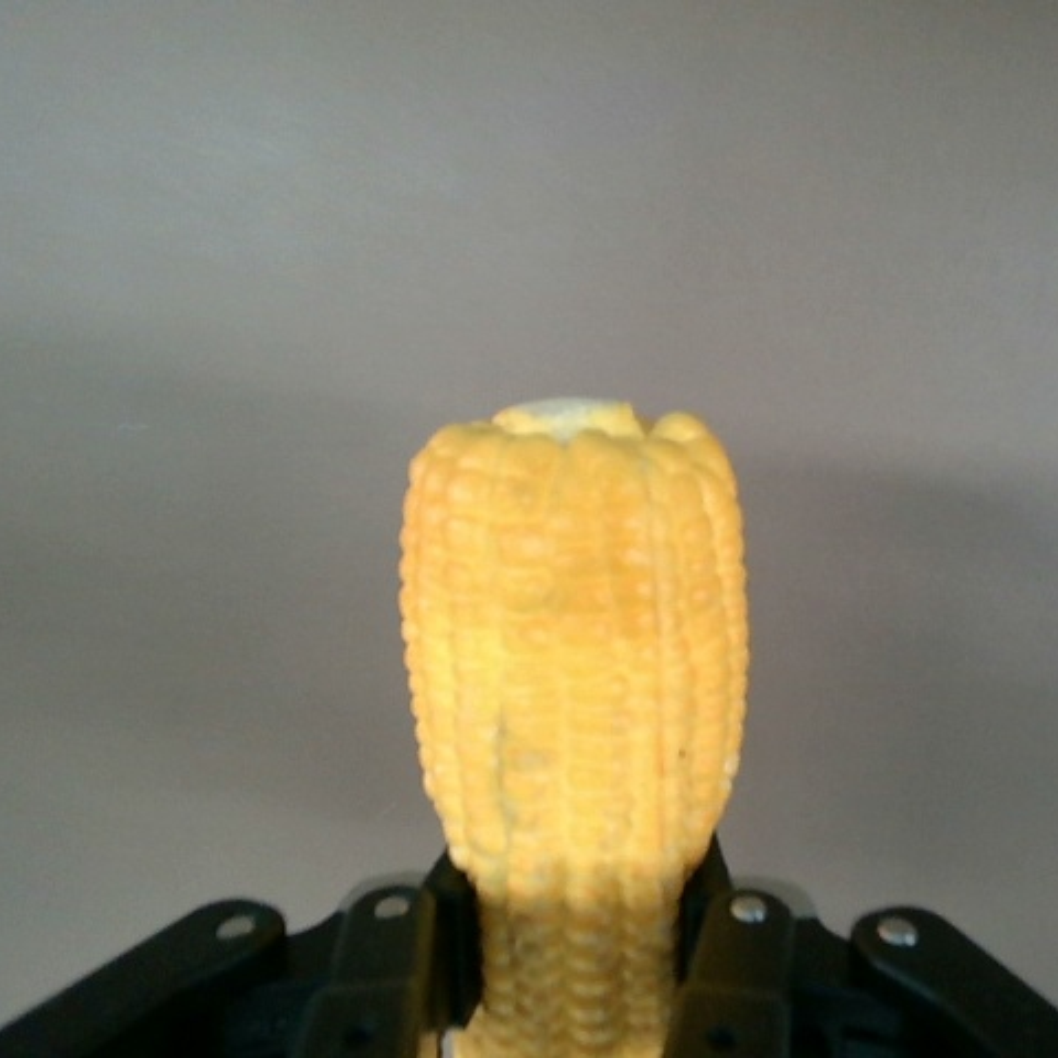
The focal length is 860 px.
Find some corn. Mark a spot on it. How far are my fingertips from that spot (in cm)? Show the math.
Where the fingertips would meet: pixel (597, 843), depth ≈ 16.4 cm
Corn: pixel (571, 600), depth ≈ 10.3 cm
Ahead = object depth - fingertip depth = 10.3 - 16.4 = -6.1 cm
Right of the fingertips ≈ 0.1 cm
Down from the fingertips ≈ -5.2 cm
Distance = √(ahead² + right² + down²) = √((-6.1)² + 0.1² + (-5.2)²) = 8.0 cm
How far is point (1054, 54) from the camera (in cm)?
26.4
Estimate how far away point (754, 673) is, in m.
0.314
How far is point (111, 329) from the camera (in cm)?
28.8
